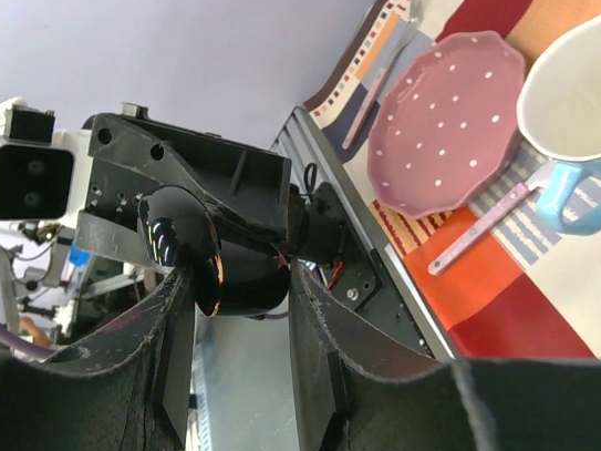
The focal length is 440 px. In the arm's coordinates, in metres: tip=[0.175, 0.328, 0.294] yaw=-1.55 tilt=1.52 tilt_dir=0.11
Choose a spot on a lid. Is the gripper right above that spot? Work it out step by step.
Lid: pixel (172, 242)
Going straight down, the gripper lands at: (245, 269)
Error right in the picture ≈ 0.002 m
Error up in the picture ≈ 0.001 m
Picture right, in the arm's axes = (cos(yaw), sin(yaw)) = (cos(-1.55), sin(-1.55)) = (0.021, -1.000)
Picture up, in the arm's axes = (-sin(yaw), cos(yaw)) = (1.000, 0.021)
Move = error right × picture right + error up × picture up = 0.002 × (0.021, -1.000) + 0.001 × (1.000, 0.021) = (0.001, -0.002) m
New position = tip + move = (0.175, 0.328) + (0.001, -0.002) = (0.176, 0.326) m
Distance to move = √(0.001² + (-0.002)²) = 0.002 m
Lined up (within 0.02 m)? 0.002 < 0.02, so yes
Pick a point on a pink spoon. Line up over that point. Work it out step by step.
Pink spoon: pixel (483, 233)
Going straight down, the gripper lands at: (245, 269)
Error right in the picture ≈ -0.056 m, after correcting for the viewing angle (in raw pixels, the point is right of the landing spot)
Error up in the picture ≈ 0.130 m
Picture right, in the arm's axes = (cos(yaw), sin(yaw)) = (cos(-1.55), sin(-1.55)) = (0.021, -1.000)
Picture up, in the arm's axes = (-sin(yaw), cos(yaw)) = (1.000, 0.021)
Move = error right × picture right + error up × picture up = -0.056 × (0.021, -1.000) + 0.130 × (1.000, 0.021) = (0.129, 0.059) m
New position = tip + move = (0.175, 0.328) + (0.129, 0.059) = (0.304, 0.387) m
Distance to move = √(0.129² + 0.059²) = 0.142 m
Lined up before the move (within 0.02 m)? 0.142 ≥ 0.02, so no
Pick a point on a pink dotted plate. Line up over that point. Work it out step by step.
Pink dotted plate: pixel (446, 124)
Going straight down, the gripper lands at: (245, 269)
Error right in the picture ≈ -0.052 m, after correcting for the viewing angle (in raw pixels, the point is right of the landing spot)
Error up in the picture ≈ 0.256 m
Picture right, in the arm's axes = (cos(yaw), sin(yaw)) = (cos(-1.55), sin(-1.55)) = (0.021, -1.000)
Picture up, in the arm's axes = (-sin(yaw), cos(yaw)) = (1.000, 0.021)
Move = error right × picture right + error up × picture up = -0.052 × (0.021, -1.000) + 0.256 × (1.000, 0.021) = (0.255, 0.057) m
New position = tip + move = (0.175, 0.328) + (0.255, 0.057) = (0.430, 0.385) m
Distance to move = √(0.255² + 0.057²) = 0.261 m
Lined up before the move (within 0.02 m)? 0.261 ≥ 0.02, so no
